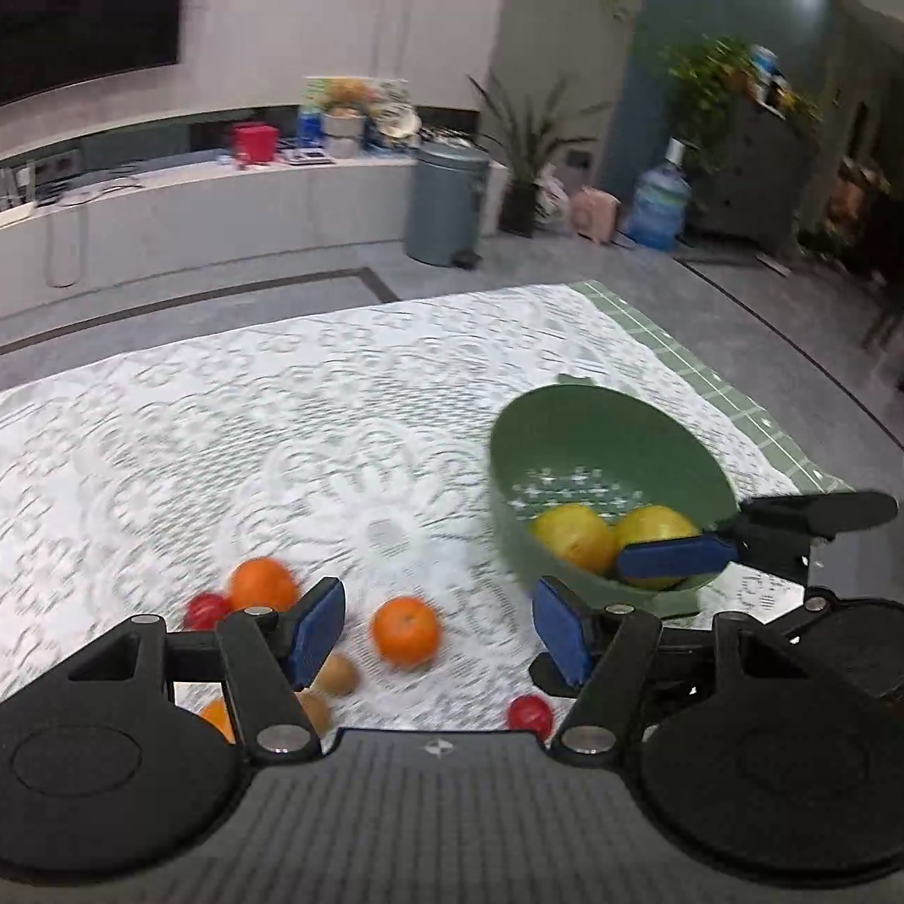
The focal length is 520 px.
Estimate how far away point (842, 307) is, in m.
2.643
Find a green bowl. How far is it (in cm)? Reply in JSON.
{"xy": [587, 444], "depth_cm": 44.2}
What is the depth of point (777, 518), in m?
0.191
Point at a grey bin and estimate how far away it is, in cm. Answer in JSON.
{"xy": [448, 177], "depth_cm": 148.7}
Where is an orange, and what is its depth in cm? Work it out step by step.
Location: (406, 632)
Edge pixels: (393, 598), (419, 665)
Size in pixels = √((419 - 393)² + (665 - 598)²) = 72 px
Real size ≈ 4.4 cm
Distance = focal length × real size / size in pixels = 520 × 4.4 / 72 = 31.8 cm
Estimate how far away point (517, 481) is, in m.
0.431
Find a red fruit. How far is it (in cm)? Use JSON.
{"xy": [530, 713], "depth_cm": 27.9}
